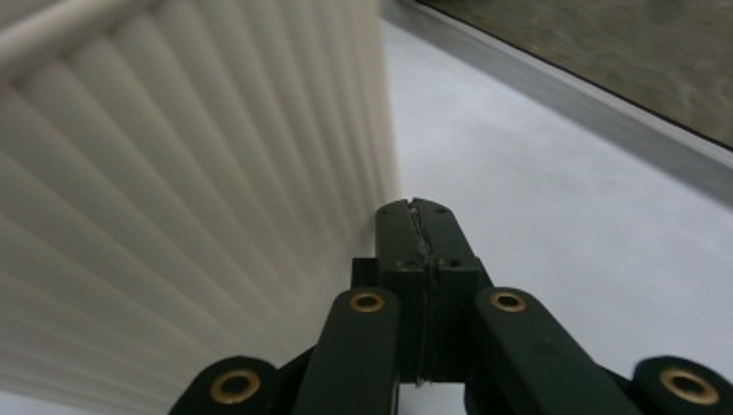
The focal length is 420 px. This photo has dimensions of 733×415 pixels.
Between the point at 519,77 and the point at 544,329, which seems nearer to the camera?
the point at 544,329

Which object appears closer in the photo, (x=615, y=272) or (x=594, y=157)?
(x=615, y=272)

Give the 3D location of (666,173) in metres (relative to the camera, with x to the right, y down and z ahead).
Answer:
(0.111, -0.013, 0.150)

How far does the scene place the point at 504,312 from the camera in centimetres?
6.8

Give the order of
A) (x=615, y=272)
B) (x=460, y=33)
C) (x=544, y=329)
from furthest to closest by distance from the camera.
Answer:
(x=460, y=33), (x=615, y=272), (x=544, y=329)

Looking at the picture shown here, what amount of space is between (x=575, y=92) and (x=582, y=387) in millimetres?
160

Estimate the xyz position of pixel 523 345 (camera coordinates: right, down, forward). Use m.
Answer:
(0.023, 0.020, 0.060)

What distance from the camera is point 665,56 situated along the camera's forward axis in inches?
5.63

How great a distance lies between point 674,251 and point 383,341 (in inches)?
4.82

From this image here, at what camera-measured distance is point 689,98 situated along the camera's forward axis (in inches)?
5.69

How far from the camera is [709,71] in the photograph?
135 millimetres

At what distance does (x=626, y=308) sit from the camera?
0.414ft

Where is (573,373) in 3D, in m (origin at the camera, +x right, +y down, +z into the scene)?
(0.027, 0.022, 0.054)

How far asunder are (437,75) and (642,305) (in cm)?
13.0

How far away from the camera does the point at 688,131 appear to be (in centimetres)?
15.2

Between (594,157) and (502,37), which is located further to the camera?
(502,37)

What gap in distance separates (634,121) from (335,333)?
162mm

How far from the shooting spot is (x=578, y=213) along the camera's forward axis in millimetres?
147

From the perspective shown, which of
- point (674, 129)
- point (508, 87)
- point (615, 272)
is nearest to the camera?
point (615, 272)

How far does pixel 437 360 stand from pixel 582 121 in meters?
0.135

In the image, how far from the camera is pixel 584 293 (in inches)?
5.15

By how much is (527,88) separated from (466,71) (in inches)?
1.19

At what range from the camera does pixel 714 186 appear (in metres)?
0.144
